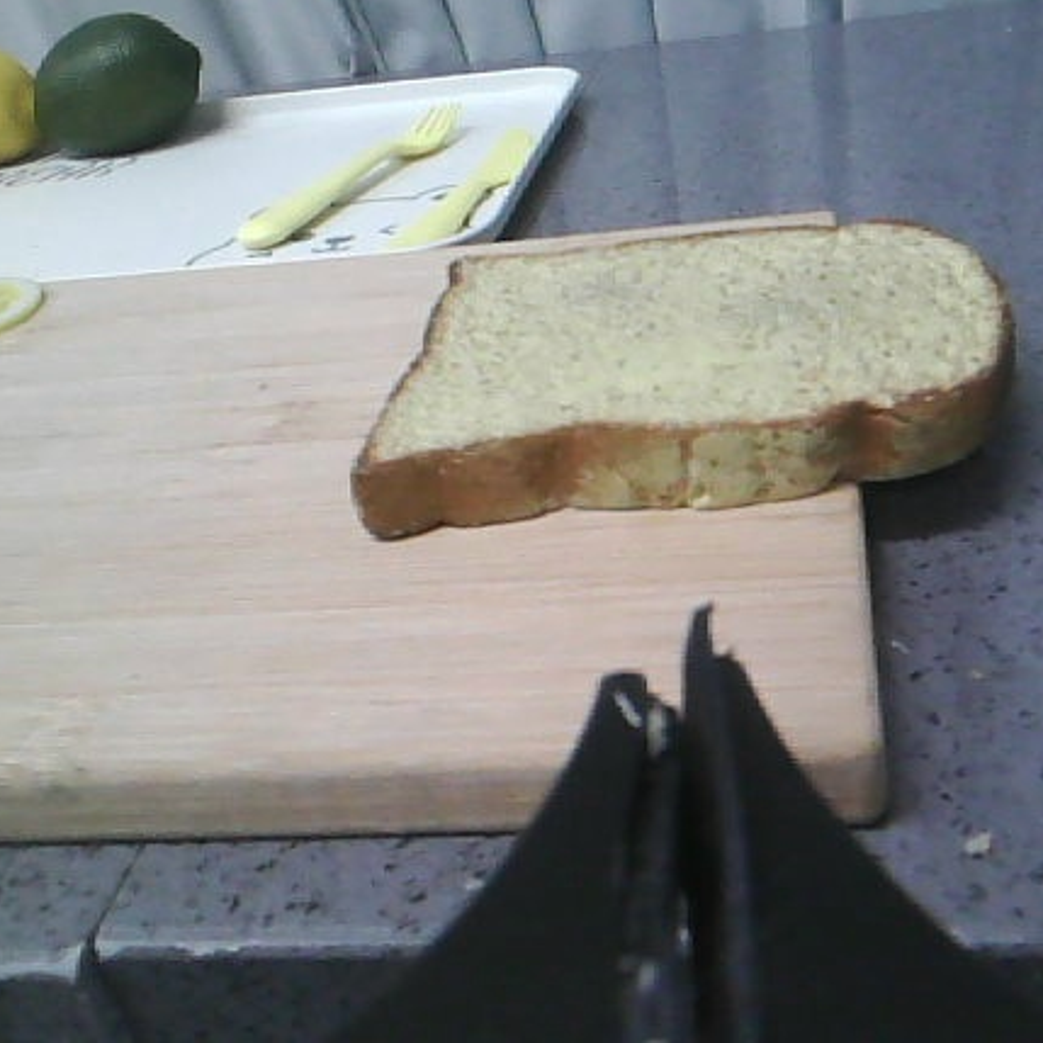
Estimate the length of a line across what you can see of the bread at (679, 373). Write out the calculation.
True size: about 13.8 cm
Endpoints: (389, 399), (1011, 344)
Apparent size = sqrt((1011 - 389)^2 + (399 - 344)^2) = 624 px
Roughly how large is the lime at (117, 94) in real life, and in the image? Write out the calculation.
True size: about 6.8 cm
Endpoints: (117, 15), (117, 151)
Apparent size = 151 - 15 = 136 px
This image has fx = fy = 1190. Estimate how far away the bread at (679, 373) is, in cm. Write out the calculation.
Distance from the camera = focal length * true size / apparent size = 1190 * 13.8 / 624 = 26.3 cm
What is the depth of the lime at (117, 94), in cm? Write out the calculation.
Distance from the camera = focal length * true size / apparent size = 1190 * 6.8 / 136 = 59.5 cm
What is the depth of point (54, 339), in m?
0.379
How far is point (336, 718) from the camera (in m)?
0.207
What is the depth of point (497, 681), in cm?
21.0
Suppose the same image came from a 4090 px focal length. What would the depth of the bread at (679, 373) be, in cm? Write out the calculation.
Distance from the camera = focal length * true size / apparent size = 4090 * 13.8 / 624 = 90.5 cm
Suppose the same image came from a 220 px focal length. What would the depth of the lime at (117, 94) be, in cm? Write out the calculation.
Distance from the camera = focal length * true size / apparent size = 220 * 6.8 / 136 = 11.0 cm
